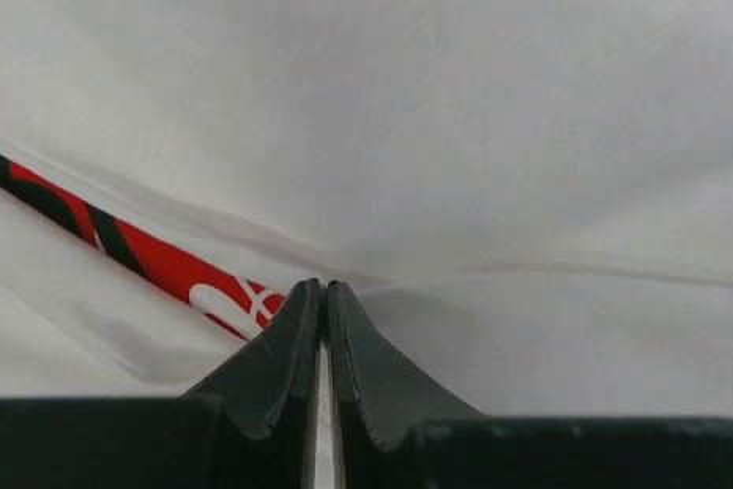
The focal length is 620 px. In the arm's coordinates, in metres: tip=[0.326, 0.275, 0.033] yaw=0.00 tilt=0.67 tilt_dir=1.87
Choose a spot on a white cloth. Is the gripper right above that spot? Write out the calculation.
White cloth: pixel (489, 79)
Going straight down, the gripper lands at: (335, 277)
Error right in the picture ≈ 0.036 m
Error up in the picture ≈ 0.051 m
Picture right, in the arm's axes = (cos(yaw), sin(yaw)) = (cos(0.00), sin(0.00)) = (1.000, 0.000)
Picture up, in the arm's axes = (-sin(yaw), cos(yaw)) = (0.000, 1.000)
Move = error right × picture right + error up × picture up = 0.036 × (1.000, 0.000) + 0.051 × (0.000, 1.000) = (0.036, 0.051) m
Goal = tip + move = (0.326, 0.275) + (0.036, 0.051) = (0.362, 0.326) m
Length of the move = √(0.036² + 0.051²) = 0.062 m
Lined up (within 0.02 m)? 0.062 ≥ 0.02, so no
